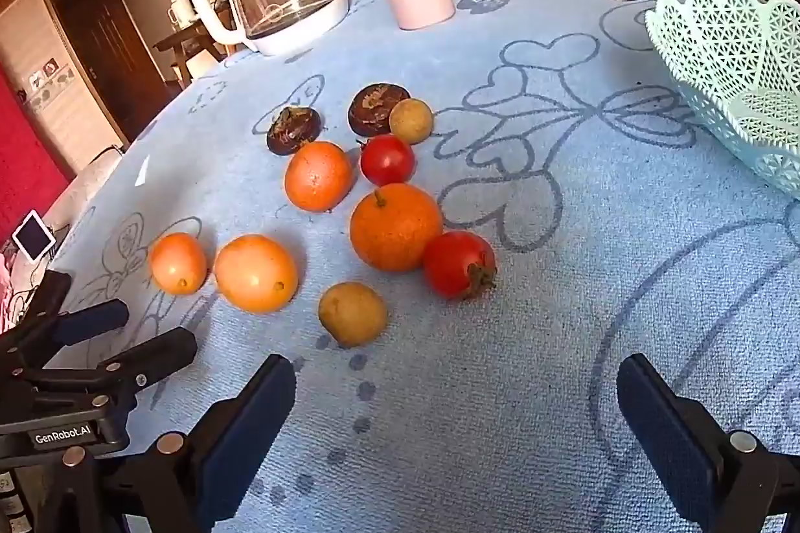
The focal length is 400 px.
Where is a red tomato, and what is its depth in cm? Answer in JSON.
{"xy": [457, 259], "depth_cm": 14.7}
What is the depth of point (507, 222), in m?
0.178
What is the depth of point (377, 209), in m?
0.159
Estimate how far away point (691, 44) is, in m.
0.196
